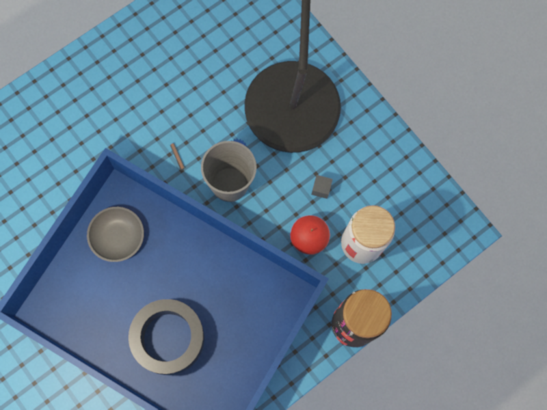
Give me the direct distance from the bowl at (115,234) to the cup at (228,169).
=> roughly 0.7 ft
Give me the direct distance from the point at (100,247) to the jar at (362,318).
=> roughly 1.4 ft
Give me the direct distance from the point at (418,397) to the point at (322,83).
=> roughly 3.0 ft
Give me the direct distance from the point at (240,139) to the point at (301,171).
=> roughly 0.4 ft
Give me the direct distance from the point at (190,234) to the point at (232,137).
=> roughly 0.6 ft
